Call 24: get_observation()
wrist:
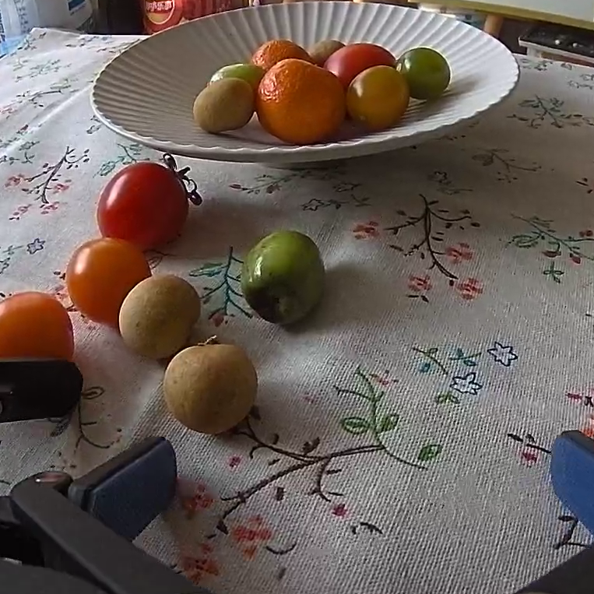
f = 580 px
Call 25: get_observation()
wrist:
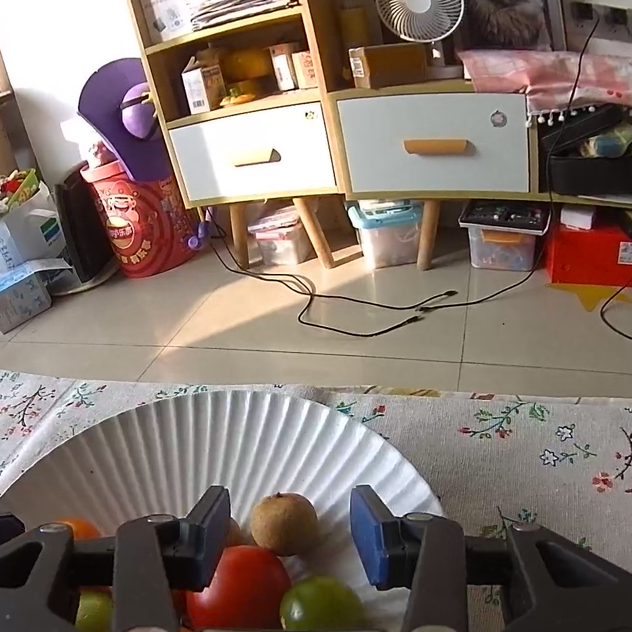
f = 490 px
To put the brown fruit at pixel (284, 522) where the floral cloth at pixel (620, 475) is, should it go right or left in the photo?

right

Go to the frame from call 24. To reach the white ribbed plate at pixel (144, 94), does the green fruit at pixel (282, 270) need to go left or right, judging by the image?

left

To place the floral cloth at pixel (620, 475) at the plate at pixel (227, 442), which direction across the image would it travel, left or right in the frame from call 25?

left

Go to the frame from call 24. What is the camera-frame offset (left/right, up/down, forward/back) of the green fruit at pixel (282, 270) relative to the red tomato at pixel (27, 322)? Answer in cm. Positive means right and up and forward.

[7.9, 1.6, 1.6]

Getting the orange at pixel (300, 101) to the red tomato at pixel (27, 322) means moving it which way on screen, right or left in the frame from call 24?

left

